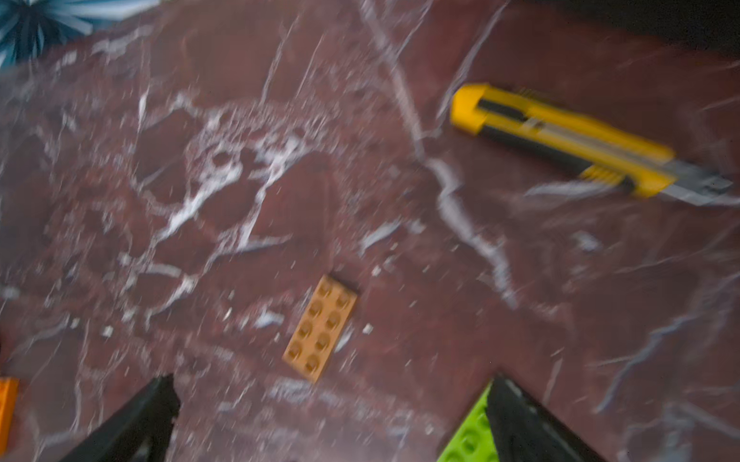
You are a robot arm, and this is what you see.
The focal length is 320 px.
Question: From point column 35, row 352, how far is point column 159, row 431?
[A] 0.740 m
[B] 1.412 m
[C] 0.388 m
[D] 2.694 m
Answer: C

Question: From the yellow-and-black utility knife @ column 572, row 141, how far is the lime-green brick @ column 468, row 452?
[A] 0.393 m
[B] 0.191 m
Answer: B

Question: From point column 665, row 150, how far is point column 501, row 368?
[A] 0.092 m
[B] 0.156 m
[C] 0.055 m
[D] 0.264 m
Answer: B

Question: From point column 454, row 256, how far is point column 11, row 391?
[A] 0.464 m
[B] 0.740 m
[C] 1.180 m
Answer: A

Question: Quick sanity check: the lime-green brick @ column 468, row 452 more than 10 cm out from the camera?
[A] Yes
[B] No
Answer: A

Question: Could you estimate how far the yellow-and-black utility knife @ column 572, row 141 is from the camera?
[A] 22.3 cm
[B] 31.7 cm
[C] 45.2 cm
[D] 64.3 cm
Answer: A

